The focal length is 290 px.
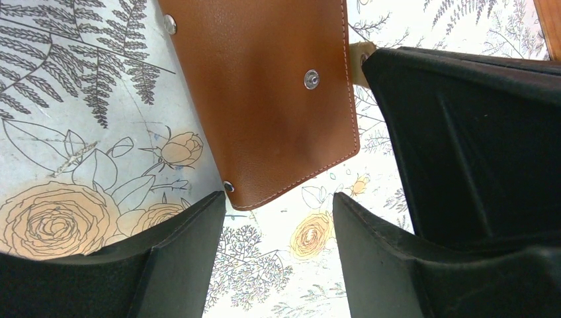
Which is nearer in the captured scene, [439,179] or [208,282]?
[439,179]

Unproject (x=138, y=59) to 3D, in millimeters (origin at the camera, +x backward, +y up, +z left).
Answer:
(-109, 39, 56)

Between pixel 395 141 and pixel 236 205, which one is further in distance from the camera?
pixel 236 205

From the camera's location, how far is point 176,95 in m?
0.122

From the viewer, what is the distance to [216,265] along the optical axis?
0.165m

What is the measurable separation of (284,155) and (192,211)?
0.053m

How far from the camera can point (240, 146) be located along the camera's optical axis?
13.0cm

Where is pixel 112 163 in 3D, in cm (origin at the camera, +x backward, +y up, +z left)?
(-11.6, -0.1, 7.0)

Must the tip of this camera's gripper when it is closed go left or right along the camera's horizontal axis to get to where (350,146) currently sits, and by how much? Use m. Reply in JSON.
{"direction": "right", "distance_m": 0.042}

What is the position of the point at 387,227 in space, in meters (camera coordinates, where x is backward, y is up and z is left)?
(-0.096, -0.022, -0.036)

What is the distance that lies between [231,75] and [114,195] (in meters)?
0.071

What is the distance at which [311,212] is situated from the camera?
0.197 meters

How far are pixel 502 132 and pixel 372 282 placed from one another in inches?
2.29

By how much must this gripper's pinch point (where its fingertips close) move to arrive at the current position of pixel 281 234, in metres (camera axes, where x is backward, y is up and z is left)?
(-0.038, -0.029, -0.002)

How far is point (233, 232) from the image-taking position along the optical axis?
164 mm

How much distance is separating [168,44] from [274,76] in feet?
0.147

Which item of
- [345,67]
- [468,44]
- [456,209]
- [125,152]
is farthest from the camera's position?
[468,44]

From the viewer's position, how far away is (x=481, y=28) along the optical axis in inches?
9.67

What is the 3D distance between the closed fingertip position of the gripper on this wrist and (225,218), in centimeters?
3.3

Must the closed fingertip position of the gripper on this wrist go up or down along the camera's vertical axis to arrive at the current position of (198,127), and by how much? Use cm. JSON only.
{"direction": "up", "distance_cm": 3.5}

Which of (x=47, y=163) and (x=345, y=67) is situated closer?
(x=47, y=163)

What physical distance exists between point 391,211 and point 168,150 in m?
0.209

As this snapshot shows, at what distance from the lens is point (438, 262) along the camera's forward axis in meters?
0.058

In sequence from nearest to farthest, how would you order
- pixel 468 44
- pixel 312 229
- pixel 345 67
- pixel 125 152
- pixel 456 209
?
pixel 456 209
pixel 125 152
pixel 345 67
pixel 312 229
pixel 468 44

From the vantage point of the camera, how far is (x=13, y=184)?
10.0 cm

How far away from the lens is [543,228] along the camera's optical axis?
0.246ft

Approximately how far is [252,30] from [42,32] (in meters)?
0.070
